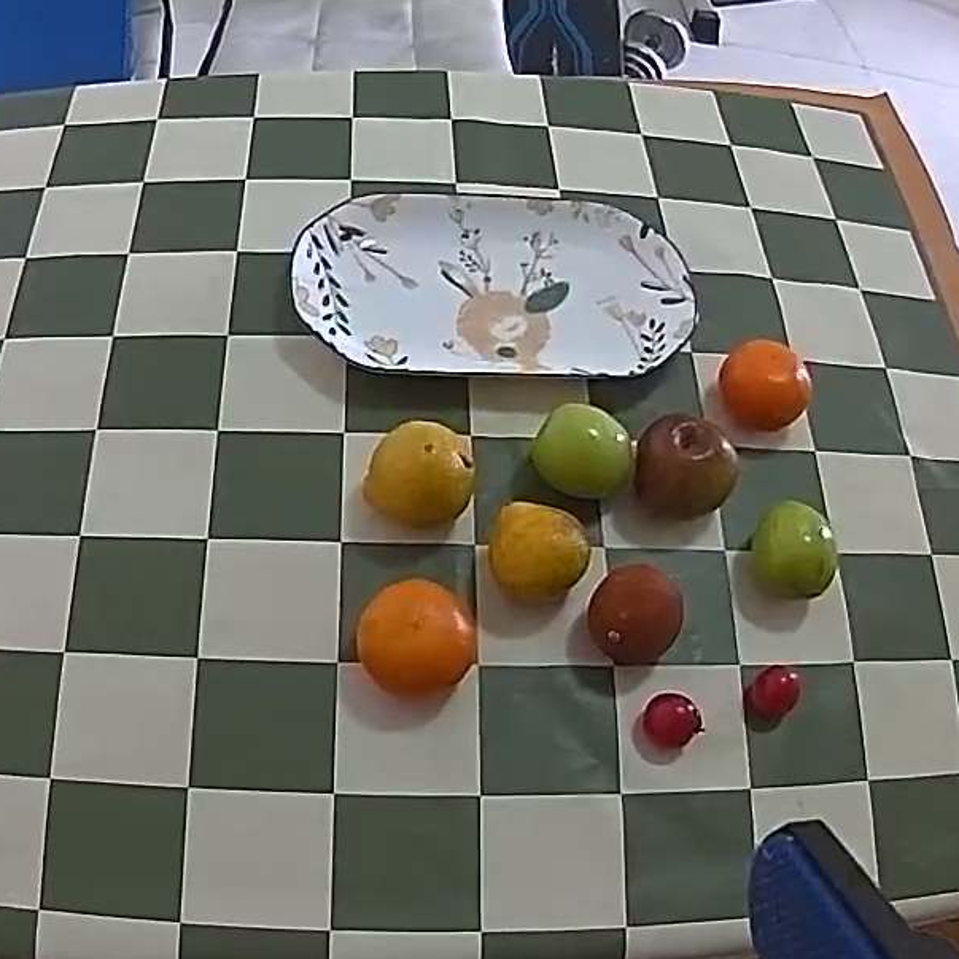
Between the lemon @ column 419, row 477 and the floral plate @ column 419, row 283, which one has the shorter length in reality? lemon
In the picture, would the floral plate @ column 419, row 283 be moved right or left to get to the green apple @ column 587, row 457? right
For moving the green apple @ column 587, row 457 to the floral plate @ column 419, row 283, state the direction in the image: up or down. up
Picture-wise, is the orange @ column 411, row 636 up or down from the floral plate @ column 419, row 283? down
